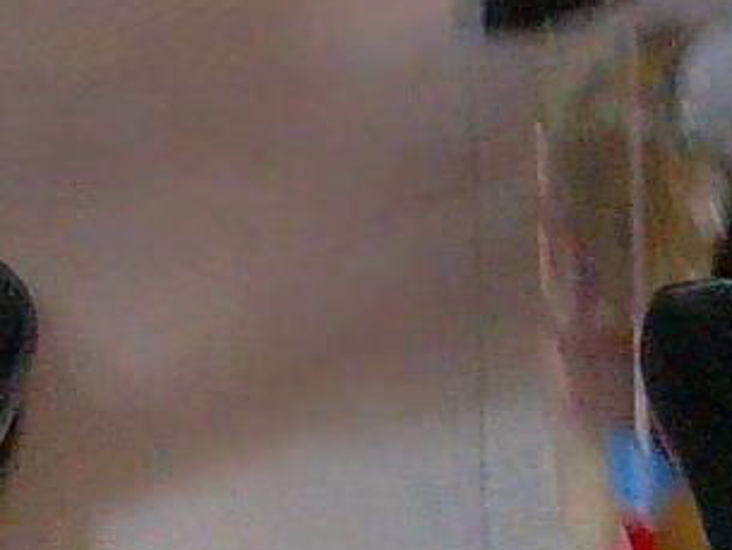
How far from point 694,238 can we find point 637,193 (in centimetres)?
5.2

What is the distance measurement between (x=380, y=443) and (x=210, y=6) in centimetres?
31.9

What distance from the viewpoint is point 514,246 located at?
27.53 inches

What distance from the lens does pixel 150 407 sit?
63.9 cm

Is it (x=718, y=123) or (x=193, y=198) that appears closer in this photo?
(x=718, y=123)

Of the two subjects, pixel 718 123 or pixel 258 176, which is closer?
pixel 718 123

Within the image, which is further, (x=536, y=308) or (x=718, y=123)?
(x=536, y=308)

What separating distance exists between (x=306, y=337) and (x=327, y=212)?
0.09m

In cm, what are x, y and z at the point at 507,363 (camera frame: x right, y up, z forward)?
(9.8, -6.2, 70.5)

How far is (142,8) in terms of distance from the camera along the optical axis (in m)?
0.61

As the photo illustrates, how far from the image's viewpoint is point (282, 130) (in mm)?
649

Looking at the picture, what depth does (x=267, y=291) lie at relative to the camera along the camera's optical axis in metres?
0.66

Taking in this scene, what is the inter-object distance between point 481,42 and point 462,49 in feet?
0.05

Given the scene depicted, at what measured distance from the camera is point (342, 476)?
26.72 inches

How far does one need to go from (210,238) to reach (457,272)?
0.573ft

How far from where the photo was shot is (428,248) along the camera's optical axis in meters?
0.68

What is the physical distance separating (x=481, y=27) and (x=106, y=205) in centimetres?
28.4

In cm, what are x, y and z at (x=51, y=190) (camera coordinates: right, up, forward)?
(-20.4, 5.4, 61.0)

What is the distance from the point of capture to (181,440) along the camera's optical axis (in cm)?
64.8

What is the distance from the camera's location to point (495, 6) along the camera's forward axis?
0.67 m

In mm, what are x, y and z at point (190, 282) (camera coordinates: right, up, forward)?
(-117, -5, 640)
